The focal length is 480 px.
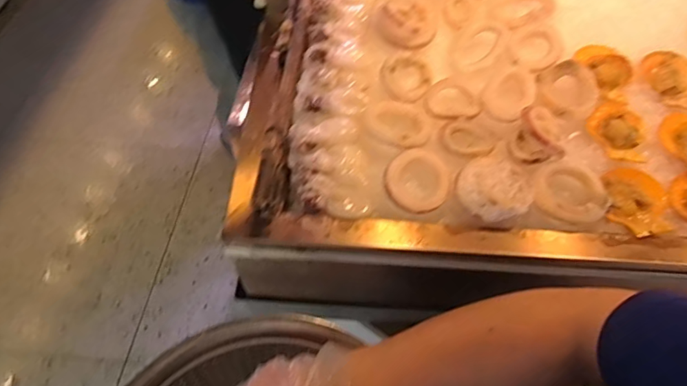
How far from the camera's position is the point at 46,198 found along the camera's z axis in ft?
6.103

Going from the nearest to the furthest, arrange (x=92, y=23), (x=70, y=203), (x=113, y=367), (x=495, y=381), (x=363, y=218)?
(x=495, y=381)
(x=363, y=218)
(x=113, y=367)
(x=70, y=203)
(x=92, y=23)

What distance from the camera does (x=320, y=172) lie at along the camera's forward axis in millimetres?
460

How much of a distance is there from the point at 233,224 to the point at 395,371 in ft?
0.651

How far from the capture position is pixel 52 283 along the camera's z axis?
158.5 centimetres

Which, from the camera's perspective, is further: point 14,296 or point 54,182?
point 54,182

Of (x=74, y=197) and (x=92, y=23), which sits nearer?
(x=74, y=197)

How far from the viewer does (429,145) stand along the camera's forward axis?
0.461m

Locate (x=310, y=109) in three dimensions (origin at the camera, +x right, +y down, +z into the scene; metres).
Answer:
(-0.033, -0.085, 0.486)

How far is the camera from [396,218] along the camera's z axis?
44.7 centimetres

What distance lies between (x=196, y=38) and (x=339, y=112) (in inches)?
31.51

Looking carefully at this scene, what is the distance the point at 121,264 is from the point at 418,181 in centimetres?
141.5

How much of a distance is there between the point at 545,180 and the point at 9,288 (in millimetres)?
1682

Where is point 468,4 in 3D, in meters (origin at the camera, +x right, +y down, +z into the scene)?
(0.143, -0.215, 0.536)

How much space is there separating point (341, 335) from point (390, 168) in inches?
6.70

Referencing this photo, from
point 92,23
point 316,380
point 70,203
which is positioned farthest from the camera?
point 92,23

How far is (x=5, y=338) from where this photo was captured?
4.887 feet

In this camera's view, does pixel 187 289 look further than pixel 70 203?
No

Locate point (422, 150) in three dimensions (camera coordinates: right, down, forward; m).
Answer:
(0.077, -0.041, 0.459)

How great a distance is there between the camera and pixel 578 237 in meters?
0.432

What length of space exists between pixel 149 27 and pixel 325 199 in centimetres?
238.6

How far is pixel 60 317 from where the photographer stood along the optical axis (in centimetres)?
153.3

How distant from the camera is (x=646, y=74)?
1.632 feet
